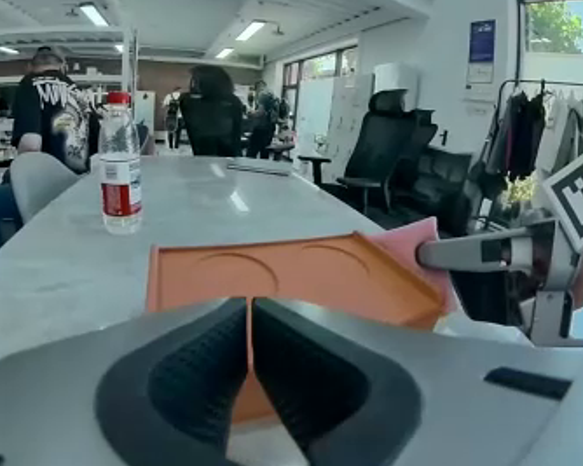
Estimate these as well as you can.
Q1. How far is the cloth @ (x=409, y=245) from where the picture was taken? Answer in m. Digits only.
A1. 0.28

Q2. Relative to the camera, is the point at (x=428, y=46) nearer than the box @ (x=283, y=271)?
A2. no

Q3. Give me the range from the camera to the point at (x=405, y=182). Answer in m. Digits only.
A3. 2.92

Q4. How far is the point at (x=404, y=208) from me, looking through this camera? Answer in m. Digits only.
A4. 2.94

